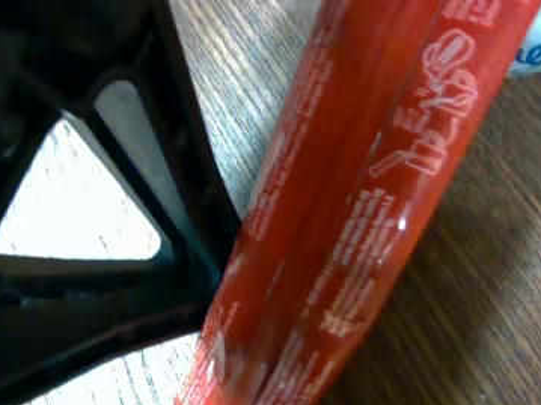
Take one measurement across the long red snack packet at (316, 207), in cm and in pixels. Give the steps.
Real span ≈ 2.5 cm
Endpoints: (260, 178), (409, 256)
Span in the image = √((409 − 260)² + (256 − 178)²) = 168 px
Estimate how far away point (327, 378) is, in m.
0.079
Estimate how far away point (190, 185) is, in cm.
7.5
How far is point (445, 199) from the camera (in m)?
0.093
